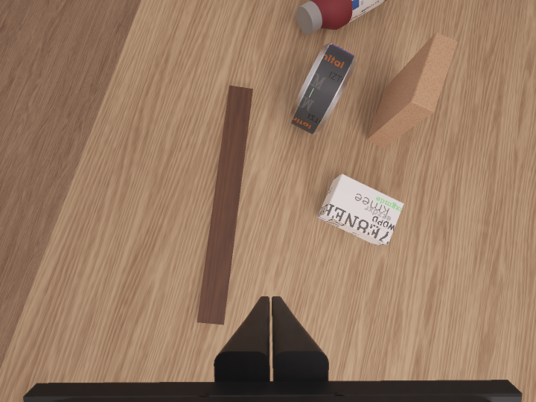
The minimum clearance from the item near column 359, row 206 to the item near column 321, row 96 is 48 mm.
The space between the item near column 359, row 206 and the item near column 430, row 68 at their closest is 60 mm.
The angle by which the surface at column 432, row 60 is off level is 0 degrees.
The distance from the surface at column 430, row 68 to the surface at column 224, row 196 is 227 mm.
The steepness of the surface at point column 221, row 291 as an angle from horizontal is 0 degrees.
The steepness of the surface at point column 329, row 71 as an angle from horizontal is 7 degrees.
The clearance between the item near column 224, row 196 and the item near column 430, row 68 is 136 mm.
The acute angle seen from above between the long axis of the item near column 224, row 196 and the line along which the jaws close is 83 degrees.
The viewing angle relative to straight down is 11 degrees.
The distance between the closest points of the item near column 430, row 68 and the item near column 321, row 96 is 52 mm.
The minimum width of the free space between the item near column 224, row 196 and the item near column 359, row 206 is 86 mm.
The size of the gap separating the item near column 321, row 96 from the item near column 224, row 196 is 45 mm.
